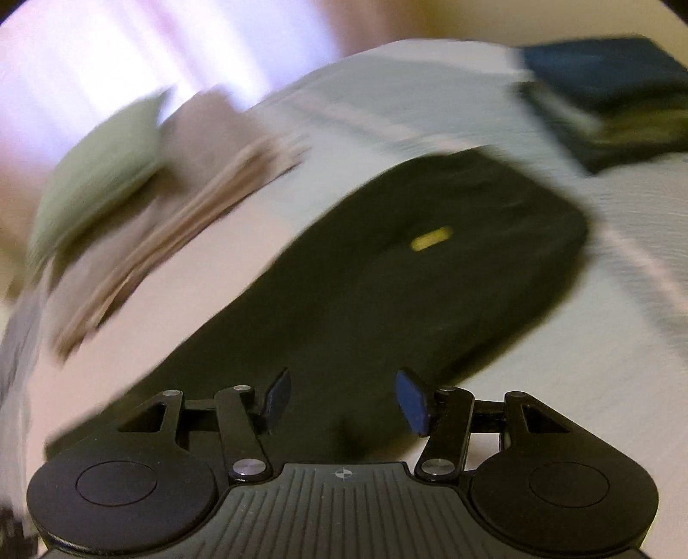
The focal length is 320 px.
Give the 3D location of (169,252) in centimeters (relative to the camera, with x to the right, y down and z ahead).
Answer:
(-32.1, -8.8, 54.2)

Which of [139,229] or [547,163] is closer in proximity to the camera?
[547,163]

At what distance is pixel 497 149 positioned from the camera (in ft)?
1.23

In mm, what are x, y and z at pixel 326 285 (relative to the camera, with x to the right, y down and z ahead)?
(-10, -12, 309)

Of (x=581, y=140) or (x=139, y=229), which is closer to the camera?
(x=581, y=140)

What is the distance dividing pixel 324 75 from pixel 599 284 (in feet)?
3.43

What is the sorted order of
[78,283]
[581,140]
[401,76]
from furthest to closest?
1. [401,76]
2. [78,283]
3. [581,140]

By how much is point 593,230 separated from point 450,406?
313 millimetres

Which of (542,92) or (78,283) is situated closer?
(542,92)

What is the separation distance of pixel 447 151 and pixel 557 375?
0.35 m

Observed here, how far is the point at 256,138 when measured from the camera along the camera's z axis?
50.5 centimetres

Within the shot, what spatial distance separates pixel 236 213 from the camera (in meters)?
0.54

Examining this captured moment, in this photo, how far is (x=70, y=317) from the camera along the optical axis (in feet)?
1.61

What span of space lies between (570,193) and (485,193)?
0.12 m

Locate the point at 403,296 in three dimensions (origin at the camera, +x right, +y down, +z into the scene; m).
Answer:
(0.059, -0.001, 0.276)

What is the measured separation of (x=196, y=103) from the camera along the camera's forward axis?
53.4 cm

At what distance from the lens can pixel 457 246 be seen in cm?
28.0

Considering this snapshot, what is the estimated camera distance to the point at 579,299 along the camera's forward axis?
22.6 cm

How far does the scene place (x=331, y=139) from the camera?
567mm

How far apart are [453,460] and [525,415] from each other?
0.03 meters

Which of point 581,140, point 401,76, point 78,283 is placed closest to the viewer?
point 581,140

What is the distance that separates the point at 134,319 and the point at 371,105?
656mm

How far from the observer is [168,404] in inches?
3.08
